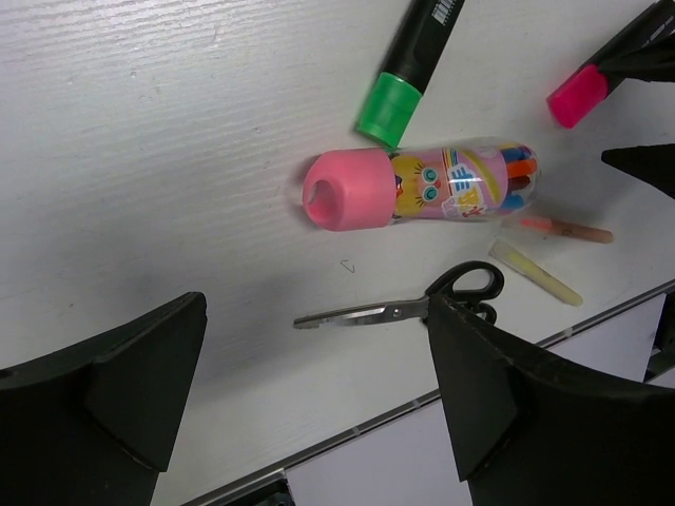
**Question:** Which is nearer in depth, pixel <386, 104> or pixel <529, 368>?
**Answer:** Pixel <529, 368> is nearer the lens.

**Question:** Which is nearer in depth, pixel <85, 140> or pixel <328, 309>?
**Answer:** Pixel <85, 140> is nearer the lens.

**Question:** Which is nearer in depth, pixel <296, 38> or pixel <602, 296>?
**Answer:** Pixel <296, 38> is nearer the lens.

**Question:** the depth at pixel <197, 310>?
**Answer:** It's 14.3 centimetres away.

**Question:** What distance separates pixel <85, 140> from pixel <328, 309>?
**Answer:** Somewhere around 16.0 centimetres.

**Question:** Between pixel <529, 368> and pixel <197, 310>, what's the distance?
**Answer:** They're about 10.6 centimetres apart.

